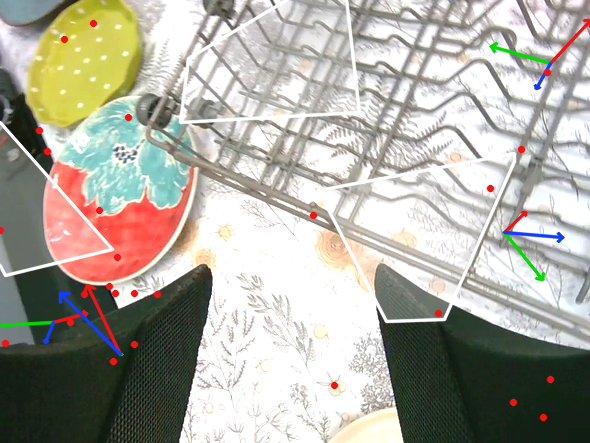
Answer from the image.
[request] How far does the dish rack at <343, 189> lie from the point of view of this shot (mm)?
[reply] Close to 315 millimetres.
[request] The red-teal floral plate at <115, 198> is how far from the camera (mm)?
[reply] 416 millimetres, roughly.
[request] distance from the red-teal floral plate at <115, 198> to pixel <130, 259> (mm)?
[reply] 84 millimetres
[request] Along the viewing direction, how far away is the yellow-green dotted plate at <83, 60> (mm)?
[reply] Depth: 493 millimetres.
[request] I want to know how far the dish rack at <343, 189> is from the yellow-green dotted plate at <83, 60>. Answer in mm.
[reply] They're about 425 millimetres apart.
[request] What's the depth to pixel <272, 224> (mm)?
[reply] Around 352 millimetres.
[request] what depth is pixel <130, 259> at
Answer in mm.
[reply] It's about 379 millimetres away.
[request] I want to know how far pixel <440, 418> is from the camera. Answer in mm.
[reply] That's 81 millimetres.
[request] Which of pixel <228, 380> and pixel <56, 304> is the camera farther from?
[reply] My answer is pixel <56, 304>.
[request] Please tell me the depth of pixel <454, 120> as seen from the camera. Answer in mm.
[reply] It's 312 millimetres away.
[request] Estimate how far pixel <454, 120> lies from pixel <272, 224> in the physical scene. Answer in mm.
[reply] Best guess: 188 millimetres.
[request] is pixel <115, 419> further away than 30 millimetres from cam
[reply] yes
